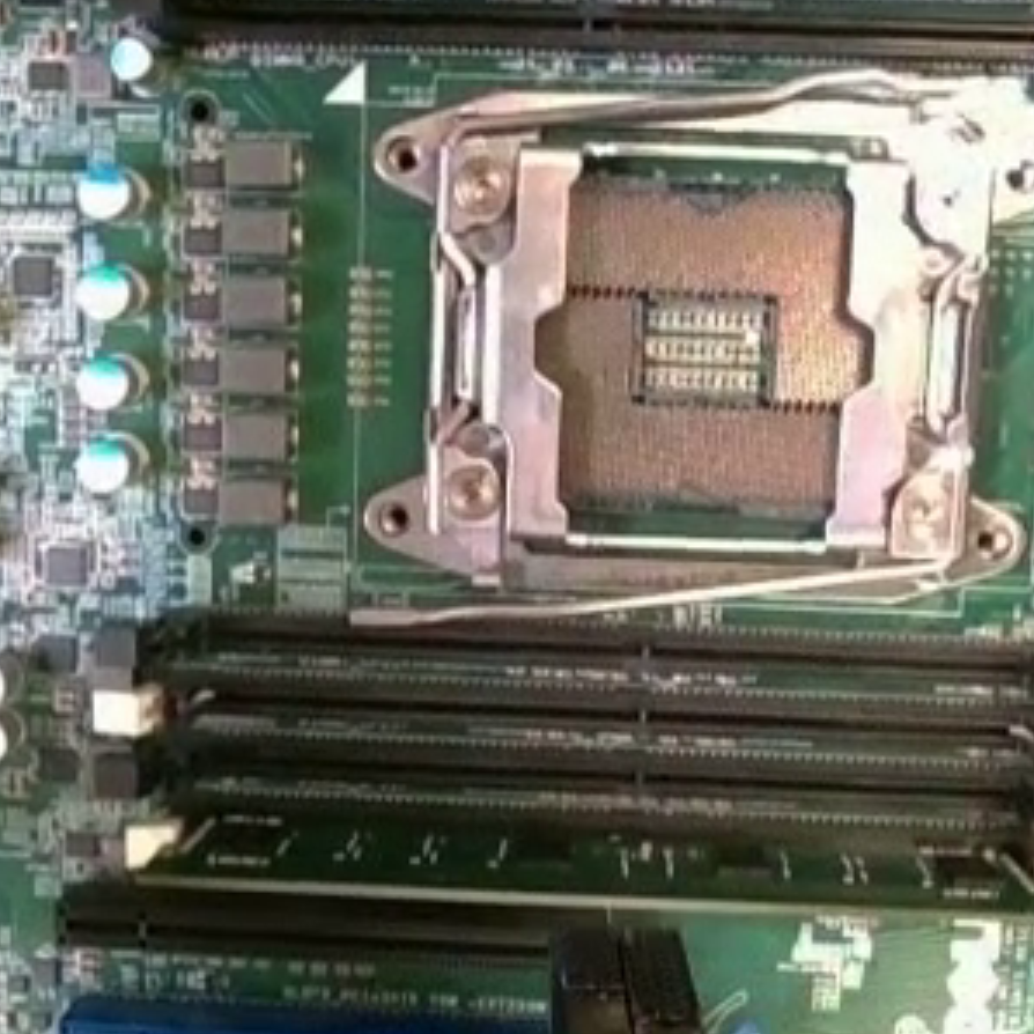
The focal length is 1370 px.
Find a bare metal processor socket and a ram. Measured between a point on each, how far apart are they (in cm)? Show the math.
Bare metal processor socket: at (681, 352), depth ≈ 21.1 cm
Ram: at (608, 844), depth ≈ 21.5 cm
Difference in the image plane ≈ 7.8 cm
Depth difference = 21.5 - 21.1 = 0.4 cm
Distance = √(difference in the image plane² + depth difference²) = √(7.8² + 0.4²) = 7.8 cm
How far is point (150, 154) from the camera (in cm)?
21.2
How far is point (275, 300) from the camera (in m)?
0.21
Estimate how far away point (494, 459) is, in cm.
21.1
